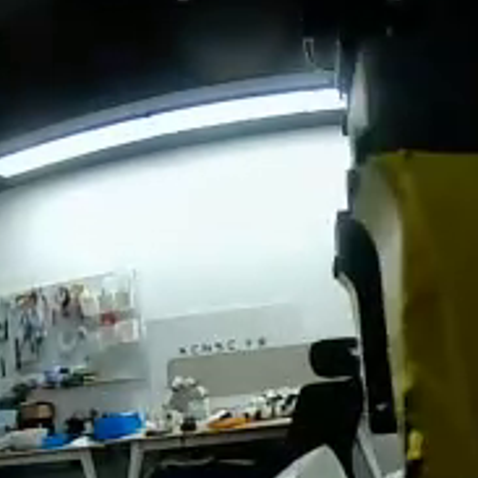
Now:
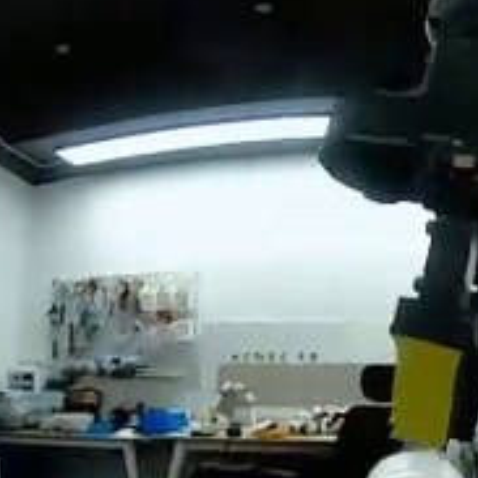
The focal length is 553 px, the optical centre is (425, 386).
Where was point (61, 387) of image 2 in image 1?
[12, 405]
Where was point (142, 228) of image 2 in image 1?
[76, 233]
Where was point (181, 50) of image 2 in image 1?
[100, 47]
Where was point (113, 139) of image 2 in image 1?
[41, 145]
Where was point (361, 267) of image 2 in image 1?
[294, 246]
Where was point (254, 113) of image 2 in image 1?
[178, 101]
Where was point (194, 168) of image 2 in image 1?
[123, 165]
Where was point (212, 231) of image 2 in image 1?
[147, 226]
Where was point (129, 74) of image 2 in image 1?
[49, 78]
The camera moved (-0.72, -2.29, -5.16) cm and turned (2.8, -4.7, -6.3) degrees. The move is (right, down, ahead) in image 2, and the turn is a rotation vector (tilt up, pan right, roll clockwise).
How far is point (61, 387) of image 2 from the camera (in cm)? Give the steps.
Same point in image 1: (12, 405)
Lens distortion: too large to triangulate
Estimated depth: about 303.9 cm
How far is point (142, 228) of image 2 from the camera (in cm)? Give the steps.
Same point in image 1: (76, 233)
Lens distortion: too large to triangulate
Estimated depth: about 317.8 cm
